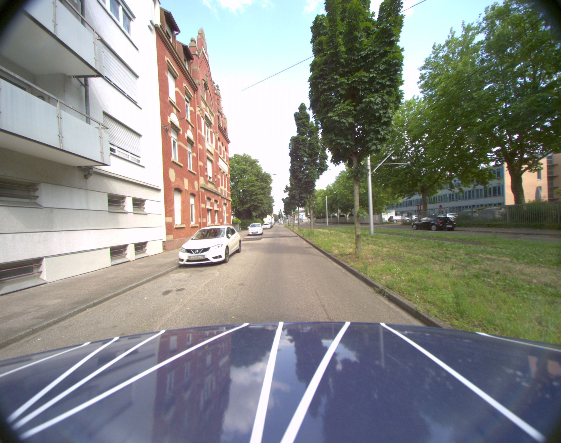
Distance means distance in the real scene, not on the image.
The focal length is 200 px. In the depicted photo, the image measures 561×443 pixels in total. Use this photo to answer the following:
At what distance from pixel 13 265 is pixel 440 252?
44.0 ft

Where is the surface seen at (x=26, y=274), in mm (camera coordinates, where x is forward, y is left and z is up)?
(5147, 6675, -1325)

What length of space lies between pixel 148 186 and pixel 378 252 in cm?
1151

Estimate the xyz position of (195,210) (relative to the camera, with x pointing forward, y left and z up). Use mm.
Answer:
(15536, 6753, 1042)

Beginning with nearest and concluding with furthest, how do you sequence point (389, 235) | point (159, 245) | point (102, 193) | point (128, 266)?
point (102, 193) < point (128, 266) < point (159, 245) < point (389, 235)

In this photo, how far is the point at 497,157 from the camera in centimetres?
1720

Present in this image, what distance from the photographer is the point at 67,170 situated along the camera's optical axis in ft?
20.1

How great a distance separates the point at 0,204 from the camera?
4.73 m

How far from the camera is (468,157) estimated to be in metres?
20.5

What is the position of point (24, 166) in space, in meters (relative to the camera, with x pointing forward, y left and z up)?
(5.06, 6.61, 1.48)

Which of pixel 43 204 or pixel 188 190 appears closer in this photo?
pixel 43 204

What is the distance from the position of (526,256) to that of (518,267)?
1.48 metres

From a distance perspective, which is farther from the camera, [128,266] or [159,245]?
[159,245]

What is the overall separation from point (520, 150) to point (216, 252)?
25.1 meters

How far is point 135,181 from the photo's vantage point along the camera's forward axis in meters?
9.01

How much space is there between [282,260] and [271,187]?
128 ft

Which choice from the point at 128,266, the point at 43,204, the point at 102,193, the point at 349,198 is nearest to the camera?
the point at 43,204

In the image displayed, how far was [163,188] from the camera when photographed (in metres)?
11.1

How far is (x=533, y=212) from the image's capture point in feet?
51.3

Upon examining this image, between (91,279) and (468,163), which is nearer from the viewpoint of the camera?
(91,279)

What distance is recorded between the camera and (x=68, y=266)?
602cm

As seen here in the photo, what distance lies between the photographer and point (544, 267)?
5.12m

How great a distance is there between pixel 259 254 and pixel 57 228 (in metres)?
7.13
